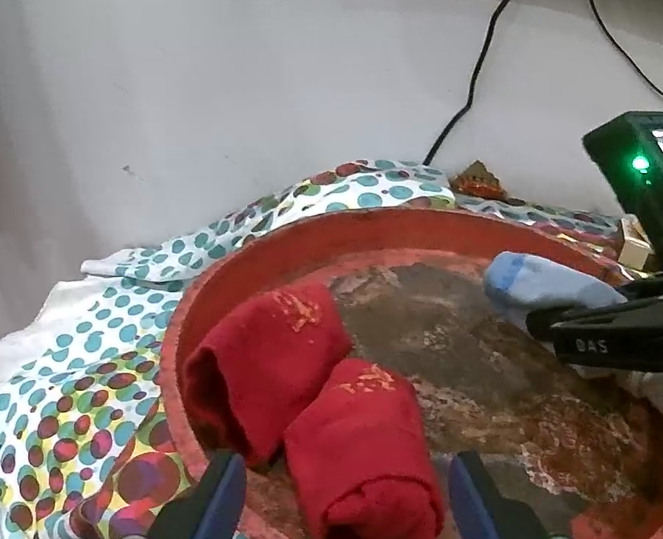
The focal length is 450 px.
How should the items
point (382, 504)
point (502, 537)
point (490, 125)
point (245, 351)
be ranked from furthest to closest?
1. point (490, 125)
2. point (245, 351)
3. point (382, 504)
4. point (502, 537)

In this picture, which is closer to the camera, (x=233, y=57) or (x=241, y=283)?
(x=241, y=283)

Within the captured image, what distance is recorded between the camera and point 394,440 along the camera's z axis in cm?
16.5

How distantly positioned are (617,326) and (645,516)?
0.334ft

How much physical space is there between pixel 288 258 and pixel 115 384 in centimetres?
20.6

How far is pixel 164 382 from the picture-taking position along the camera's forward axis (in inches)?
8.06

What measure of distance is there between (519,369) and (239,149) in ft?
1.53

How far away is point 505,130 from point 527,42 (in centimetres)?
11.3

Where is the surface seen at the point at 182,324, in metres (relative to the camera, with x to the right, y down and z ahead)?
(-0.084, 0.029, 0.243)

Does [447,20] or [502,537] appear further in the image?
[447,20]

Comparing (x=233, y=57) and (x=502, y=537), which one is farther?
(x=233, y=57)

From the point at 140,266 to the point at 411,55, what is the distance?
18.21 inches

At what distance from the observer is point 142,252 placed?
688mm

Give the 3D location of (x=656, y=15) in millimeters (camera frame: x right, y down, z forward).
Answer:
(361, -310, 357)

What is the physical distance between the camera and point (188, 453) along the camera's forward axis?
0.556 ft

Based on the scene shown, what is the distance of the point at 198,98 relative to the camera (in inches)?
22.41

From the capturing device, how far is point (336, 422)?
0.609 ft

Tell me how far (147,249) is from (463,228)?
51.0 centimetres

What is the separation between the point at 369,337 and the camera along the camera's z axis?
294 millimetres

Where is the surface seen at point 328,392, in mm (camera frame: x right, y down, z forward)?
(-2, 58, 206)

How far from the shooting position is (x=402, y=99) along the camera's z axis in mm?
509

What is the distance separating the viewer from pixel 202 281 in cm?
28.1

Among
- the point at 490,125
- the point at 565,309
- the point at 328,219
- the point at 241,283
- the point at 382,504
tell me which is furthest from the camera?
the point at 490,125
